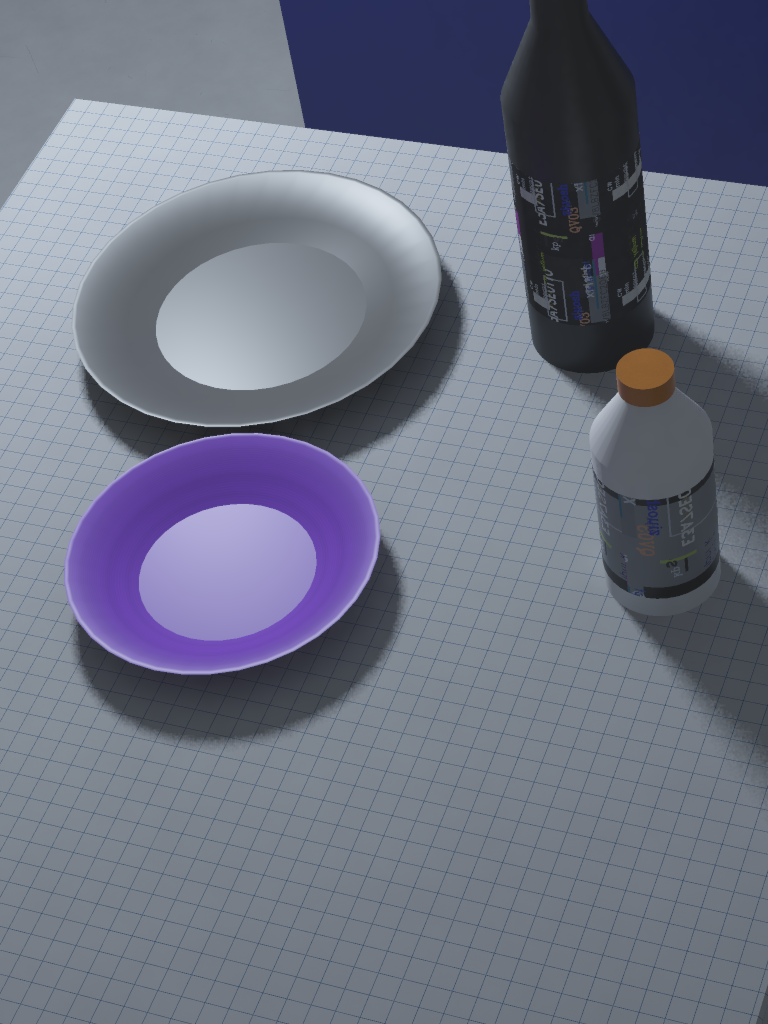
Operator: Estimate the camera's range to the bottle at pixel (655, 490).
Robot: About 1.31 metres
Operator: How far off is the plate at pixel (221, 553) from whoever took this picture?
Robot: About 1.46 metres
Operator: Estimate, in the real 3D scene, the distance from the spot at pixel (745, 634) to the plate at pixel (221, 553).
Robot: About 0.31 metres
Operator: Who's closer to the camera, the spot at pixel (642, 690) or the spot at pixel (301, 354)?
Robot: The spot at pixel (642, 690)
